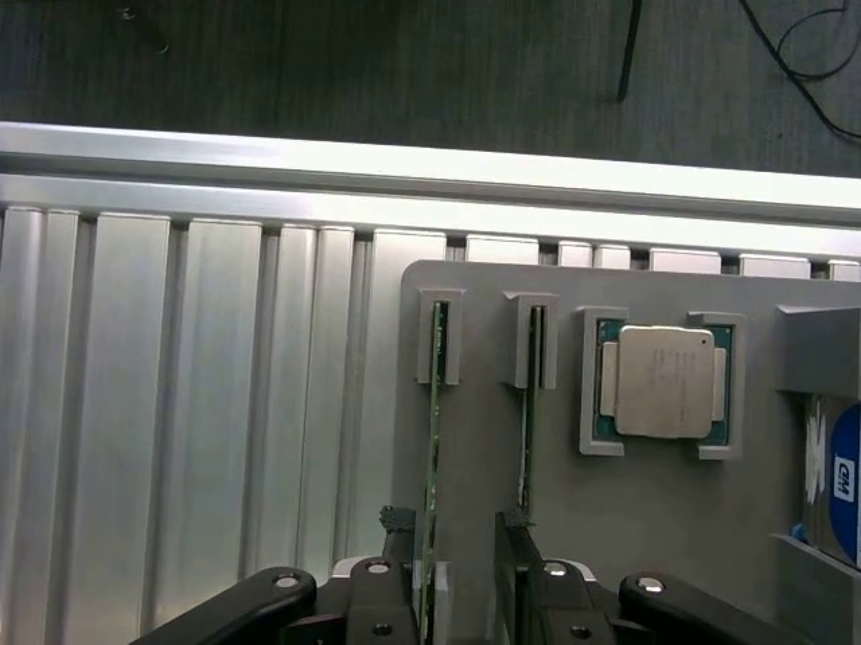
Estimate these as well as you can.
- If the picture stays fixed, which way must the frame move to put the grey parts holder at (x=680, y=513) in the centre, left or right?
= right
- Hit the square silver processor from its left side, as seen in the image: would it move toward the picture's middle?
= no
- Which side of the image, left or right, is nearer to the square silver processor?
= right
